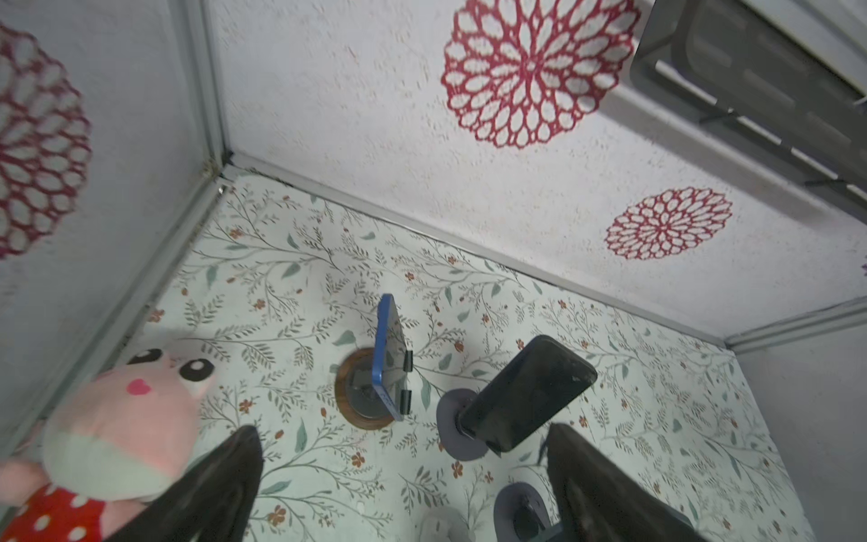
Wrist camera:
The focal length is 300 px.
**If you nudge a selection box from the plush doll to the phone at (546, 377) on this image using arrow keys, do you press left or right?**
Right.

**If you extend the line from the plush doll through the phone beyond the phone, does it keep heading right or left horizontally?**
Right.

